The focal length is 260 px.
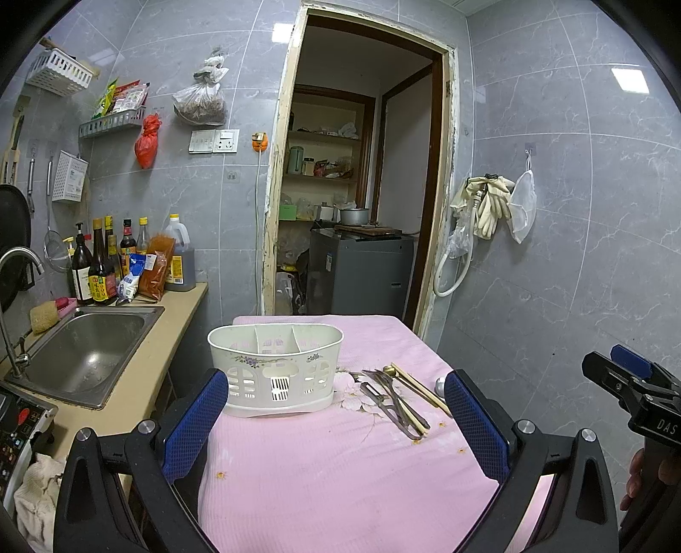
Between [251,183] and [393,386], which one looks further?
[251,183]

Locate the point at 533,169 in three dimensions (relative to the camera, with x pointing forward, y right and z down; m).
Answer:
(0.664, 0.712, -0.461)

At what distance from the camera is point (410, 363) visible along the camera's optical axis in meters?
0.547

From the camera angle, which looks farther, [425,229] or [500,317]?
[425,229]

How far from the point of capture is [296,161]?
1.960 metres

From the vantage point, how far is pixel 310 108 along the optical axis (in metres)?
1.863

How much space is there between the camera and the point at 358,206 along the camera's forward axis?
2.147 m

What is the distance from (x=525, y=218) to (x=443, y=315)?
25.55 inches

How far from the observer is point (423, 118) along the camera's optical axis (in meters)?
1.303

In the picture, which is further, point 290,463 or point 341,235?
point 341,235

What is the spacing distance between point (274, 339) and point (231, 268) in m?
0.590

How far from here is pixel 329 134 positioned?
1.909 metres

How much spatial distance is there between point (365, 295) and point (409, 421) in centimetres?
115.1

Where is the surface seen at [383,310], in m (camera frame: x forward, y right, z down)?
(1.590, 0.290, 0.083)

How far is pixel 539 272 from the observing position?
2.305 ft

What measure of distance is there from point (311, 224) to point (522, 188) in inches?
69.72

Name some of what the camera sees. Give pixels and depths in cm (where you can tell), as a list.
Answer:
- sink (85, 349)
- white utensil caddy (276, 369): 32.7 cm
- doorway (353, 192): 217.8 cm
- pink tablecloth (341, 468): 28.6 cm

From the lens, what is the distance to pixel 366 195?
2.107 m
